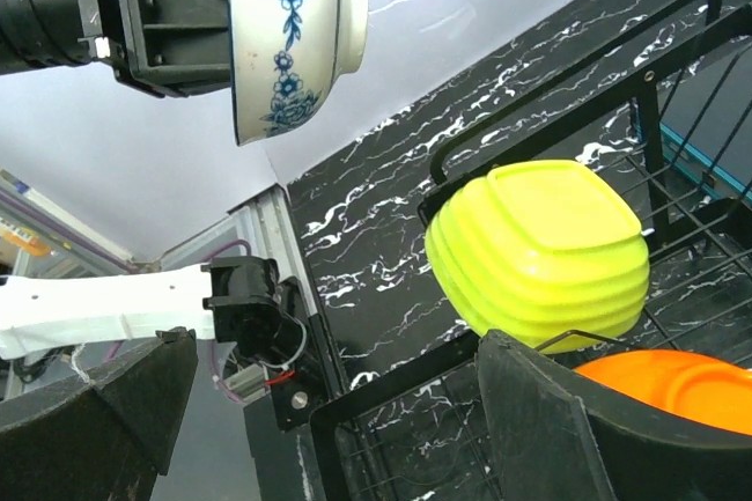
Query: How far would my fingertips travel in a straight line to get to the blue-white patterned bowl seen at (295, 34)?
Result: about 13.3 cm
Query: Checking alignment with the orange bowl seen at (738, 400): does the arm go left or right?
Result: right
